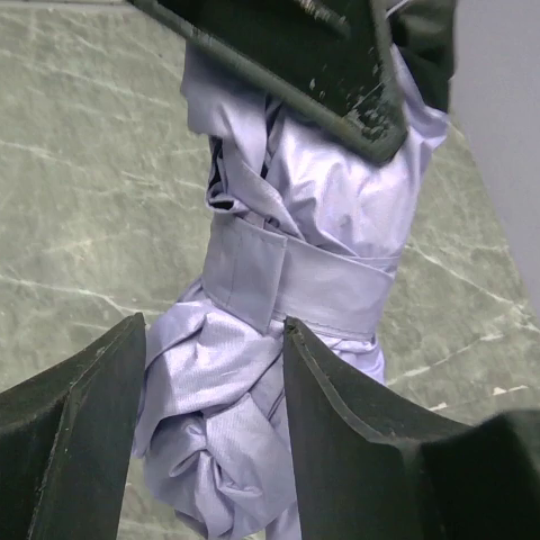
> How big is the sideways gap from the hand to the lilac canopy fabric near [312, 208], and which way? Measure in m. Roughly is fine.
right 0.03
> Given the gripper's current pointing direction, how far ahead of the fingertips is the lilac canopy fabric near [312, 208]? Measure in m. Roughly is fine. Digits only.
0.02
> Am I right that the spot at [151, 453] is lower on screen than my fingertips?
yes
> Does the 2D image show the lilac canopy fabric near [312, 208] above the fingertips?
yes
